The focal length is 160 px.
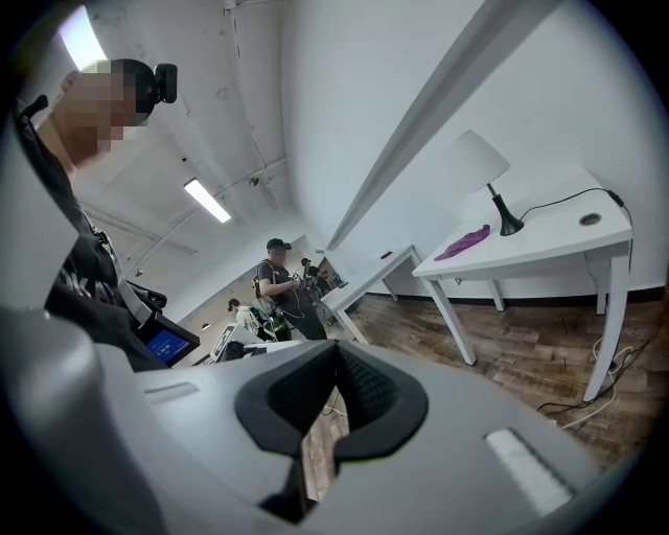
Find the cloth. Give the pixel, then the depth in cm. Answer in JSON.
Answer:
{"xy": [462, 242], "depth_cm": 55.7}

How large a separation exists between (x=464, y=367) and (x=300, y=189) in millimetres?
3298

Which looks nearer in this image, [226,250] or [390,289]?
[390,289]

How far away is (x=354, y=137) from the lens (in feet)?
3.418

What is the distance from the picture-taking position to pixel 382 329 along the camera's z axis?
1862 mm

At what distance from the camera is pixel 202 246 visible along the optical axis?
3.228m

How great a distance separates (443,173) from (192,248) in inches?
189.45

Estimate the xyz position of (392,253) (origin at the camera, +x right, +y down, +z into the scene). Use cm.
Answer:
(63.0, -11.5, 175.2)

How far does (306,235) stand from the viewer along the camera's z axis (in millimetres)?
3860

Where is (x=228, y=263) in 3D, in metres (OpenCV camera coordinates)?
(-2.625, 0.012, 3.344)

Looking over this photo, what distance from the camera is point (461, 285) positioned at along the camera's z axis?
1.152m

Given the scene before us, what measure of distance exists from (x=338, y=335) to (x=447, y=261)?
2.382 metres

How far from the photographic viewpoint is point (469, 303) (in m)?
1.141

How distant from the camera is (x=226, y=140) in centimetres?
153.3

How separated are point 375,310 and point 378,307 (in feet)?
0.279

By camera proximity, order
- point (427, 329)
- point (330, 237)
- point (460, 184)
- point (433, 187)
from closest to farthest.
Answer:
point (460, 184), point (433, 187), point (427, 329), point (330, 237)

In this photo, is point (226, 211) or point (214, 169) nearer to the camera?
point (214, 169)

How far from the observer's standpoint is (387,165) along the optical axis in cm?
114.7

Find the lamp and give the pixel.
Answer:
(479,161)
